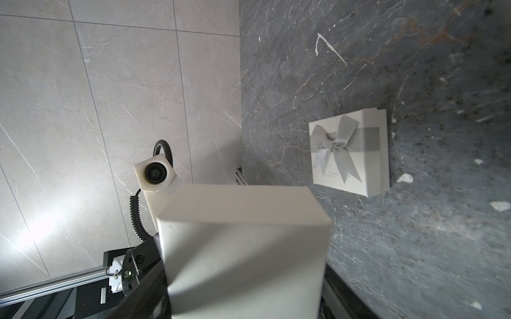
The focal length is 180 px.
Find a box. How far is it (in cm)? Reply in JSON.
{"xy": [348, 138], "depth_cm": 17.1}
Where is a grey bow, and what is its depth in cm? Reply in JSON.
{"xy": [329, 146], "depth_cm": 19.5}
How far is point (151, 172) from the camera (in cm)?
18.9
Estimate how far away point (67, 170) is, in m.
0.56
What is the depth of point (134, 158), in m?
0.60
